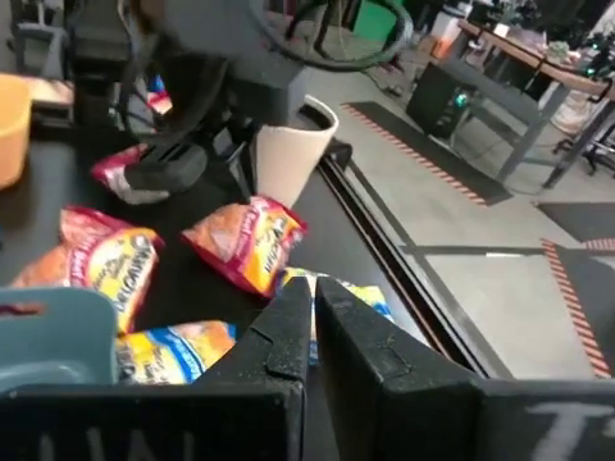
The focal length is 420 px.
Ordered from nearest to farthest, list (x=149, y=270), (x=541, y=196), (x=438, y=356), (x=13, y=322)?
(x=438, y=356), (x=13, y=322), (x=149, y=270), (x=541, y=196)

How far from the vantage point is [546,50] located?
9.667 feet

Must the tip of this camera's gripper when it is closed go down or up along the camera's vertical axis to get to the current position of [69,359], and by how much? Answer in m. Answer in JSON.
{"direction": "down", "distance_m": 0.083}

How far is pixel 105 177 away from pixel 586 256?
3.00 meters

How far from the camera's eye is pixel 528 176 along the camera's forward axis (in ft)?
11.64

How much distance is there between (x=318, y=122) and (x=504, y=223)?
2507mm

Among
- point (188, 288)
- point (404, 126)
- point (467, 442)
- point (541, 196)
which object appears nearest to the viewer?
point (467, 442)

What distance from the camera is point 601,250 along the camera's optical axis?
112.58 inches

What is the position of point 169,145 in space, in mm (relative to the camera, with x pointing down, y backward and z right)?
(-62, -297, -100)

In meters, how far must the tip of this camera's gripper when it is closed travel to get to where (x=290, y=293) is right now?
0.02

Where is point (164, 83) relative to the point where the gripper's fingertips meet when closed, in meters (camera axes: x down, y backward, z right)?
(-0.127, -0.193, -0.109)

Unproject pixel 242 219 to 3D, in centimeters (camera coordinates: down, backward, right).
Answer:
(-1.2, -44.0, -6.9)

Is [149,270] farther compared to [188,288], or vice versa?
[188,288]

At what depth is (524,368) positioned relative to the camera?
176.0 centimetres

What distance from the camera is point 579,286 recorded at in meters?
2.40

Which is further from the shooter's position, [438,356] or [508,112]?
[508,112]

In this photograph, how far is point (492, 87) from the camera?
3294 millimetres

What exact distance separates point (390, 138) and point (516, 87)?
3.565 ft

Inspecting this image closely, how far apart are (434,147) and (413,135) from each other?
0.21 meters

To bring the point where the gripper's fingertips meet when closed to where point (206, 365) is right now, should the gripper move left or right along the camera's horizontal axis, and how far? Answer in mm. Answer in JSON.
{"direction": "left", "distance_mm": 82}

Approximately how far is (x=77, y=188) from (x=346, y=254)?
34.8 centimetres

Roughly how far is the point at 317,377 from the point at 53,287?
0.798 feet

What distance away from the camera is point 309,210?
61.7 cm

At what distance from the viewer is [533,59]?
9.686ft

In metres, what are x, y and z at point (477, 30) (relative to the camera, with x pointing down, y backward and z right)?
(-1.628, -3.460, 1.372)

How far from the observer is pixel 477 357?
1.523ft

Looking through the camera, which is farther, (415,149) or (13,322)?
(415,149)
